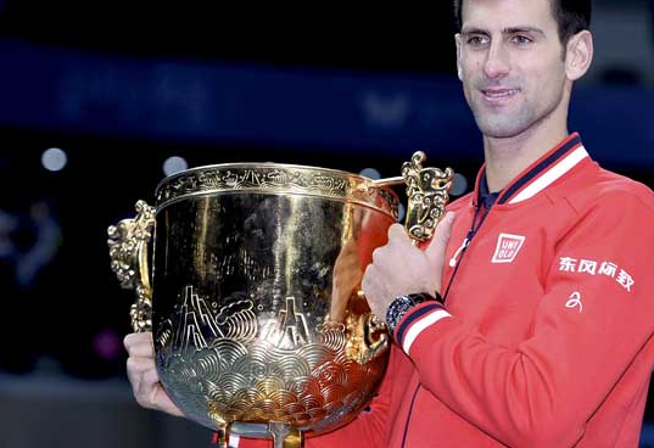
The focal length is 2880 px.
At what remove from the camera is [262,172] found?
5.16 metres

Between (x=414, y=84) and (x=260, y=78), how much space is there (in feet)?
3.46

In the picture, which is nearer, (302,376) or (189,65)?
(302,376)

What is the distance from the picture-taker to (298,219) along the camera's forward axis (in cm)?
512

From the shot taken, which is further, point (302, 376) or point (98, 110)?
point (98, 110)

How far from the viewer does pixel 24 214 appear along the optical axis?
18.0 metres

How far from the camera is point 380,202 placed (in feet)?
17.7

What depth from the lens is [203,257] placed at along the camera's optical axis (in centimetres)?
514

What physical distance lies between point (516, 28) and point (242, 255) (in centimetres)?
64

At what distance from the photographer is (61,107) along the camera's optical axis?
18674 millimetres

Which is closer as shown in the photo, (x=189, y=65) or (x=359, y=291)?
(x=359, y=291)

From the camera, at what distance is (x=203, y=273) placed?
16.8 ft

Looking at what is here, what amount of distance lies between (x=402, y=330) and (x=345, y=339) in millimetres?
370

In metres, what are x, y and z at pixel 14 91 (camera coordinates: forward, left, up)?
(18.60, 2.02, 0.85)

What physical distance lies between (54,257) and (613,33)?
622 centimetres

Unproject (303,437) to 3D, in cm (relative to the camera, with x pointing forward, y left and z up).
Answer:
(542, 4, -40)

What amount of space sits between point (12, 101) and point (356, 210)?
535 inches

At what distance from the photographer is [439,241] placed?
5.10 meters

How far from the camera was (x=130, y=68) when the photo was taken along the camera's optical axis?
747 inches

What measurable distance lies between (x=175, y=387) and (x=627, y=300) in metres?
0.94

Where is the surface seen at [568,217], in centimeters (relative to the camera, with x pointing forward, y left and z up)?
(496, -42, 1)
